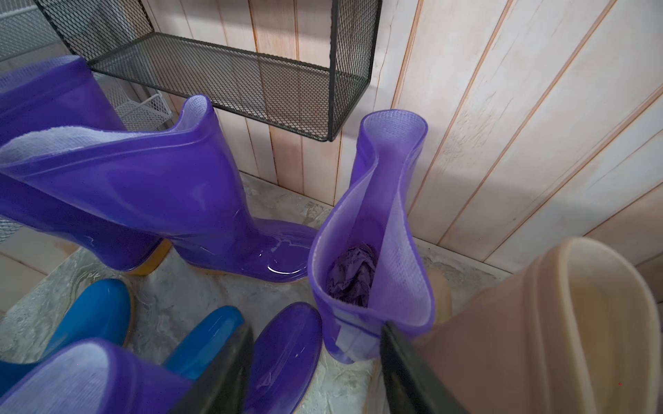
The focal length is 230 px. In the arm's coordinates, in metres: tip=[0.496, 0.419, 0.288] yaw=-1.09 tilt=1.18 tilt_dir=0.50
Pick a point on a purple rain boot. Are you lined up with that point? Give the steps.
Purple rain boot: pixel (160, 183)
Where the gripper would land if lowered vertically: (327, 392)
Error right in the image ≈ -0.145 m
Error up in the image ≈ 0.123 m
Image right, in the arm's axes = (cos(yaw), sin(yaw)) = (cos(-1.09), sin(-1.09)) = (0.462, -0.887)
Image up, in the arm's axes = (-sin(yaw), cos(yaw)) = (0.887, 0.462)
Move = error right × image right + error up × image up = -0.145 × (0.462, -0.887) + 0.123 × (0.887, 0.462) = (0.042, 0.185) m
Goal = tip + move = (0.496, 0.419) + (0.042, 0.185) = (0.538, 0.604) m
Distance to move = √(0.042² + 0.185²) = 0.190 m
Lined up (within 0.02 m)? 0.190 ≥ 0.02, so no
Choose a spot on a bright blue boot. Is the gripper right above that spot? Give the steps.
Bright blue boot: pixel (100, 314)
Where the gripper would land if lowered vertically: (327, 392)
Error right in the image ≈ -0.302 m
Error up in the image ≈ 0.071 m
Image right, in the arm's axes = (cos(yaw), sin(yaw)) = (cos(-1.09), sin(-1.09)) = (0.462, -0.887)
Image up, in the arm's axes = (-sin(yaw), cos(yaw)) = (0.887, 0.462)
Move = error right × image right + error up × image up = -0.302 × (0.462, -0.887) + 0.071 × (0.887, 0.462) = (-0.077, 0.301) m
Goal = tip + move = (0.496, 0.419) + (-0.077, 0.301) = (0.419, 0.720) m
Distance to move = √((-0.077)² + 0.301²) = 0.311 m
Lined up (within 0.02 m)? 0.311 ≥ 0.02, so no
